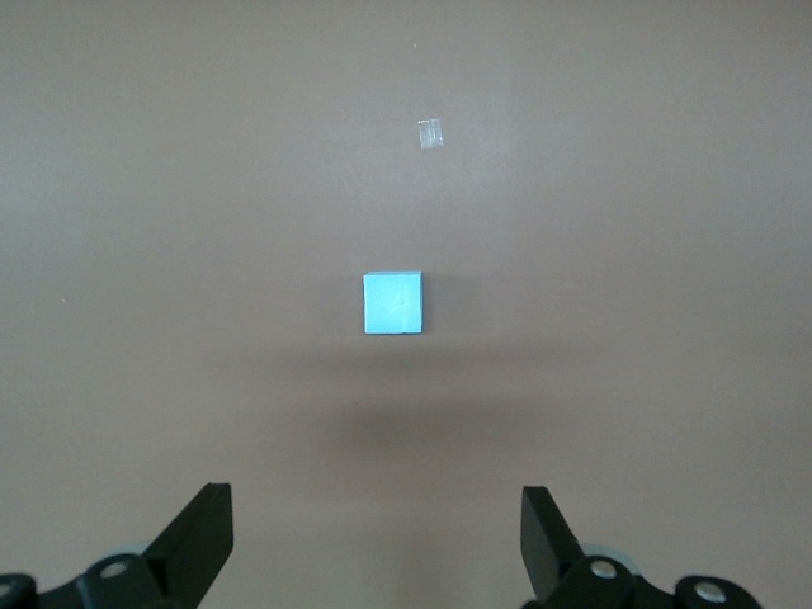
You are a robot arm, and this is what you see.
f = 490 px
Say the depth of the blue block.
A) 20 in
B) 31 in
A
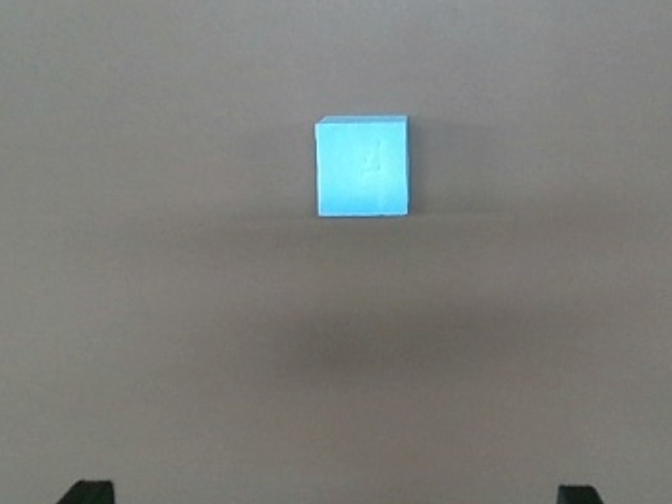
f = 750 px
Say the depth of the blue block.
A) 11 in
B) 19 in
B
